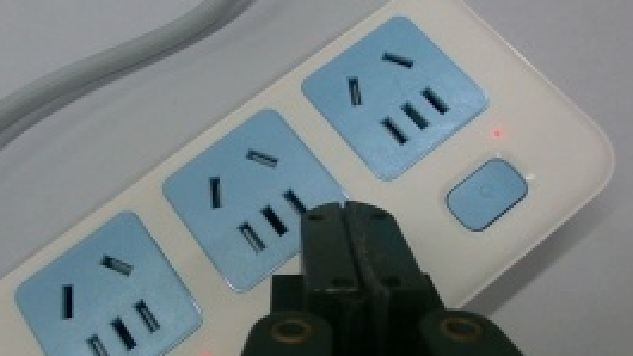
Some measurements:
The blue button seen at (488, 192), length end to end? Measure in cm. Around 1.8cm, longest side.
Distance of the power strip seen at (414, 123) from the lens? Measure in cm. Somewhere near 12.5cm.
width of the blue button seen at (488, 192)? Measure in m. I'd put it at 0.011m.
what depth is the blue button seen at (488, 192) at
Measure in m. The depth is 0.118m.
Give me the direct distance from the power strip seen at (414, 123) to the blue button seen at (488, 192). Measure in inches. Just about 0.9in.
